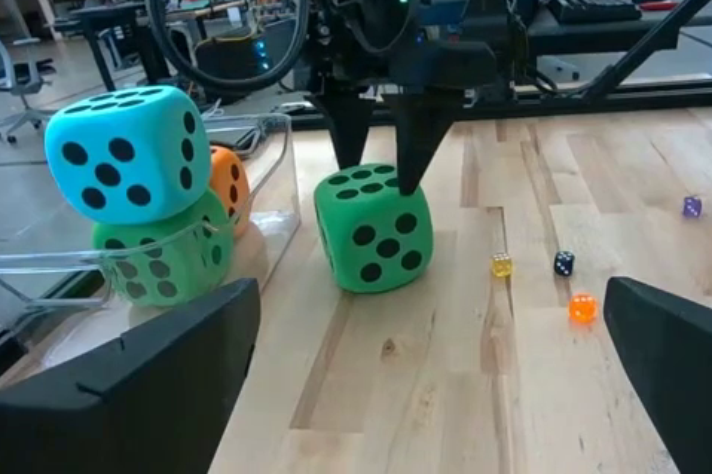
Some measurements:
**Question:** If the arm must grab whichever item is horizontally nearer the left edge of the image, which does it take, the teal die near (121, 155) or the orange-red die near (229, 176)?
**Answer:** the teal die

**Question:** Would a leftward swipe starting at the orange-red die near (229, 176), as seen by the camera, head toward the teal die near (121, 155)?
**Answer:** yes

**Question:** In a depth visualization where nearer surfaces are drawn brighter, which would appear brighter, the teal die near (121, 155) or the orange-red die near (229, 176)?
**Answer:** the teal die

